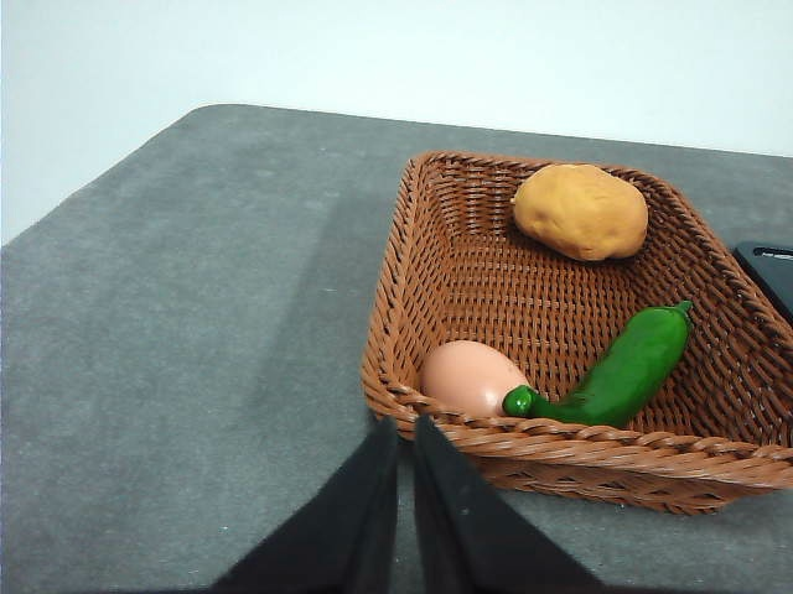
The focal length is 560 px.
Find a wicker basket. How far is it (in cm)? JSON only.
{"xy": [434, 248], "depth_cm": 37.1}
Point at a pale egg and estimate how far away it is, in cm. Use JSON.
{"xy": [471, 378], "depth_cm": 24.8}
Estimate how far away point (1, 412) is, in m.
0.266
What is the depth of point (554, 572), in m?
0.069
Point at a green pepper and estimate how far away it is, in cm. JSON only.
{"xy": [620, 371], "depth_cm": 27.1}
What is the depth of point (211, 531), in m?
0.224
